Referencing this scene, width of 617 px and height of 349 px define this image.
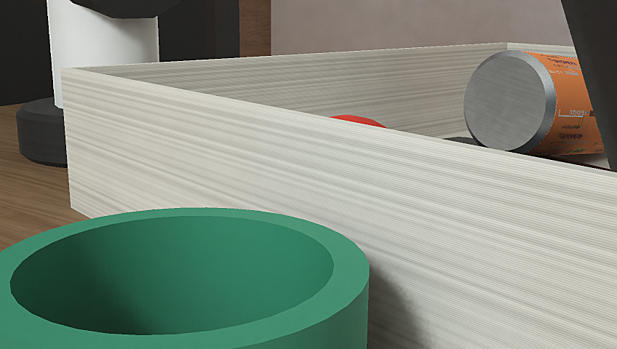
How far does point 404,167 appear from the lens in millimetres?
191

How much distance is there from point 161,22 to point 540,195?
0.798 m

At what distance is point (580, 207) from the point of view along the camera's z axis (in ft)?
0.505

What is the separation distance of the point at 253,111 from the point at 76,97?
0.149 metres

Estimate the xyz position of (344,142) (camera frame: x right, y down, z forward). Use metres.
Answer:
(0.011, -0.010, 0.208)

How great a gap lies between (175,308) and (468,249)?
0.299 feet

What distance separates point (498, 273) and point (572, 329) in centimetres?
2.2

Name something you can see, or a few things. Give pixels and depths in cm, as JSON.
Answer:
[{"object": "can", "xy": [531, 105], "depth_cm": 41.7}]

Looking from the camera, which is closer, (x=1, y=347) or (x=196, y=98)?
(x=1, y=347)

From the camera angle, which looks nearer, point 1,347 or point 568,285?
point 1,347

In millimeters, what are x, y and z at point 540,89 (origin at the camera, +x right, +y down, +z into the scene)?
(136, -50, 412)

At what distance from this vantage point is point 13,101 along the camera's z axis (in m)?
0.734

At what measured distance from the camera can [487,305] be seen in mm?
177

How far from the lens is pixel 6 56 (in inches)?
28.36

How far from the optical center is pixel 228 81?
0.425 metres

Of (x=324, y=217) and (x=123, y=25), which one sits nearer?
(x=324, y=217)

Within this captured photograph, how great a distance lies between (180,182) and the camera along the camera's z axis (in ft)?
0.934

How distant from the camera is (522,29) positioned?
2.724 metres
